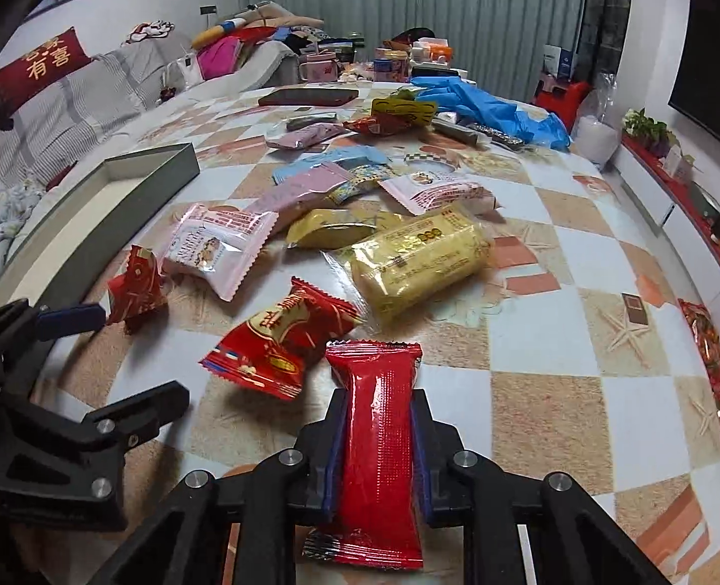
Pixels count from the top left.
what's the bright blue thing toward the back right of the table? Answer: it looks like a crumpled blue plastic bag.
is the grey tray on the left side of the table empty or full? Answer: it looks empty
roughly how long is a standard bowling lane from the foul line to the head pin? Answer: it's about 60 feet, or a little over 18 metres.
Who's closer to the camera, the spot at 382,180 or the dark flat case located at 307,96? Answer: spot at 382,180
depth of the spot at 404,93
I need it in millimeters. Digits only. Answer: 381
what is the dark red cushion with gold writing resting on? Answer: the striped grey sofa
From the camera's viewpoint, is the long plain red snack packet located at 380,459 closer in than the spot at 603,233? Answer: Yes.
